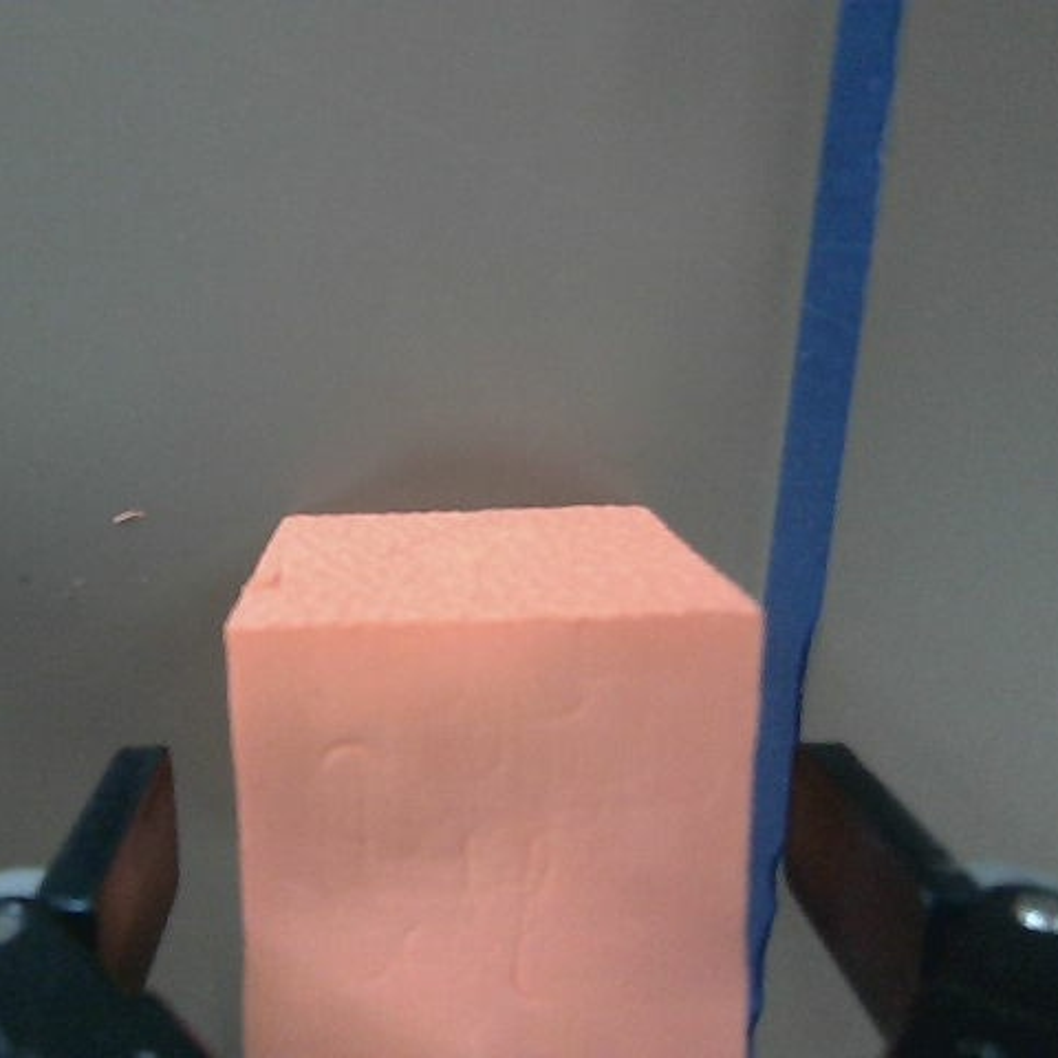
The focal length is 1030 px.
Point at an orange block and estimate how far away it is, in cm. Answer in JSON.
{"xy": [497, 706], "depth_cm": 11.1}
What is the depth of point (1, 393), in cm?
16.6
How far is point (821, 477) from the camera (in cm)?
16.8
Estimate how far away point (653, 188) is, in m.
0.159
